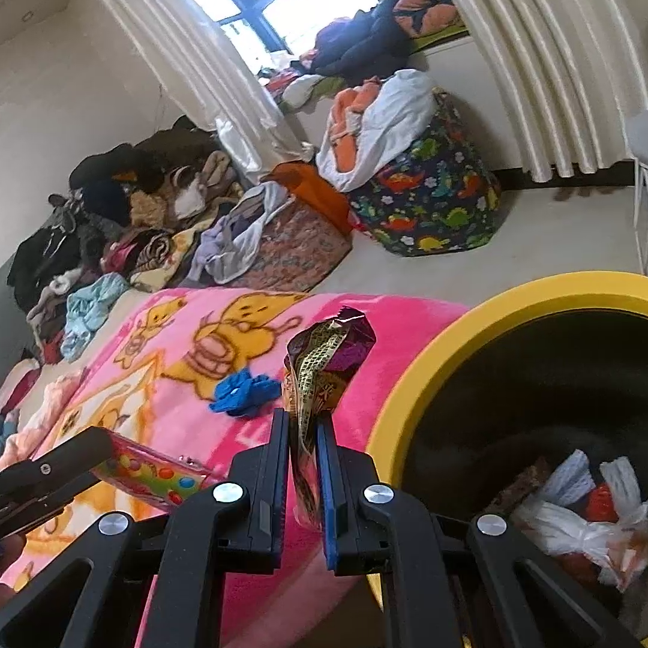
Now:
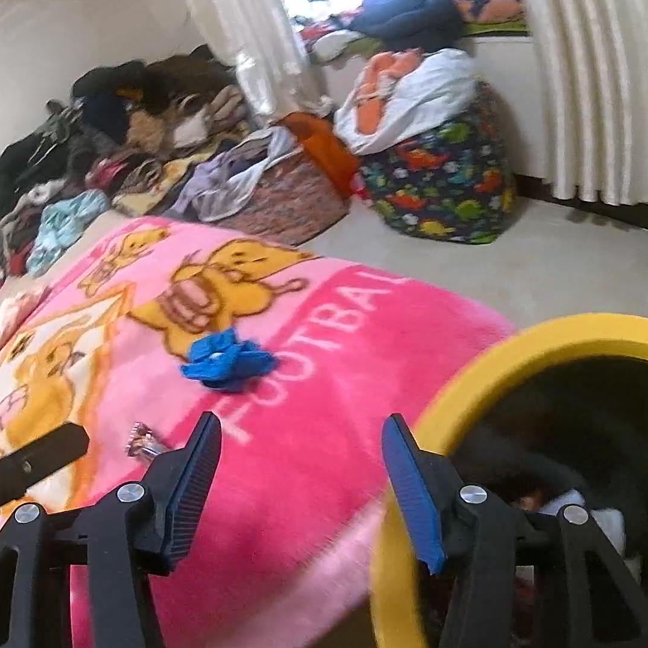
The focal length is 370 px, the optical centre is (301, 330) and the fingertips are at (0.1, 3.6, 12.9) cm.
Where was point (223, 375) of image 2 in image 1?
[241, 403]
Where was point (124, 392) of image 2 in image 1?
[168, 437]
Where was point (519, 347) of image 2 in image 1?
[462, 329]
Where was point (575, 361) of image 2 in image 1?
[519, 328]
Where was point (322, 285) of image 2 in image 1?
[313, 318]
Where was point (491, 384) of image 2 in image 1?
[440, 369]
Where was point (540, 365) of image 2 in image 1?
[484, 341]
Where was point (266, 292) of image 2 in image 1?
[270, 334]
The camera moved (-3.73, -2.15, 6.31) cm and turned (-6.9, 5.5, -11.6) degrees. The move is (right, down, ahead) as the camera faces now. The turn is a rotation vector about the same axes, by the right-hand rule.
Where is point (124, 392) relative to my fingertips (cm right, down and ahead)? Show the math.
Match in image 1: (168, 437)
Lens distortion: large, but it has little effect on this depth
Corrected for the turn = (168, 437) rotated by (6.9, -5.5, 11.6) degrees = (115, 361)
Shift in y = 361 - 392 = -31 px
Pixels from centre = 361 - 330 = 31 px
Depth = (focal length · move down - pixels from centre · move ahead) / shift = (370 · (-2.15) - 31 · 6.31) / (-31) = (-795.5 - 195.61) / (-31) = -991.11 / (-31) = 32.0 cm
Right of the camera ≈ -16.9 cm
Down from the camera ≈ 5.9 cm
From the fingertips = (right, down, depth) - fingertips = (-16.9, 5.9, 32.0) - (0.1, 3.6, 12.9) = (-17.0, 2.3, 19.1) cm
Would closing now pinch that exact spot? no
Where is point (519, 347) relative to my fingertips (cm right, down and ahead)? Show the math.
Match in image 1: (462, 329)
Lens distortion: too large to triangulate
Depth by eye ≈ 19.7 cm
Right of the camera ≈ 13.3 cm
Down from the camera ≈ 1.0 cm
From the fingertips = (right, down, depth) - fingertips = (13.3, 1.0, 19.7) - (0.1, 3.6, 12.9) = (13.2, -2.6, 6.8) cm
Would closing now pinch that exact spot? no
